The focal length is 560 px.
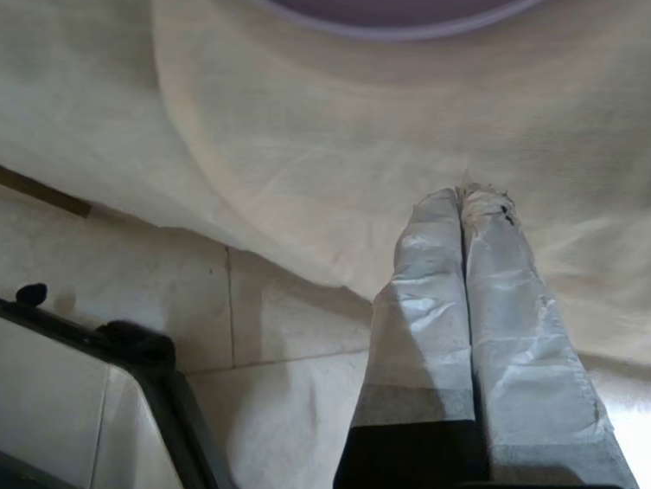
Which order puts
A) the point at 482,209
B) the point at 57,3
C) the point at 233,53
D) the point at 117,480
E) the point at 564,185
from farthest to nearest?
the point at 117,480 → the point at 57,3 → the point at 233,53 → the point at 564,185 → the point at 482,209

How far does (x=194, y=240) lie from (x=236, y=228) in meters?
0.441

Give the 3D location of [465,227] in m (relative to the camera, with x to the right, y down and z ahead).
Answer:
(0.027, -0.003, 0.103)

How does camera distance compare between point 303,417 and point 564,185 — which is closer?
point 564,185

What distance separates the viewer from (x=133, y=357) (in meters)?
0.487

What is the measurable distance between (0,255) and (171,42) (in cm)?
70.1

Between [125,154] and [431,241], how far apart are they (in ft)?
0.738

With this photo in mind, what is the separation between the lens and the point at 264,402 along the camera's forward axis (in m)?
0.690

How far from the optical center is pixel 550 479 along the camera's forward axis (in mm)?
62

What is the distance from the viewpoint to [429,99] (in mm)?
201

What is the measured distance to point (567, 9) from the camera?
0.185 meters

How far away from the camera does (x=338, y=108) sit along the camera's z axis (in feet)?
0.711

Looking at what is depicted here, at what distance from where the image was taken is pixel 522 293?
88 mm

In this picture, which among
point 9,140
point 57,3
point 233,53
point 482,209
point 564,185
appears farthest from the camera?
point 9,140

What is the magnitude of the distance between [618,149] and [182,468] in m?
0.391

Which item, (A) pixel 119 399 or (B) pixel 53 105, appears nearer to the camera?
(B) pixel 53 105

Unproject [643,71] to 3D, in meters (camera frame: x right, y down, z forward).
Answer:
(0.115, -0.063, 0.184)

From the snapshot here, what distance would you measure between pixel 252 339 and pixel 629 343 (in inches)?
19.62

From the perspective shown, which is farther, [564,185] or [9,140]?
[9,140]

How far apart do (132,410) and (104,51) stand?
29.0 centimetres

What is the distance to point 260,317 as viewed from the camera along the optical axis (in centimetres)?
71.5

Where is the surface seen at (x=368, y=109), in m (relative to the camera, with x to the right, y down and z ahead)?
(0.017, -0.051, 0.211)

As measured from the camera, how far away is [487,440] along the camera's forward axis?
0.225 ft
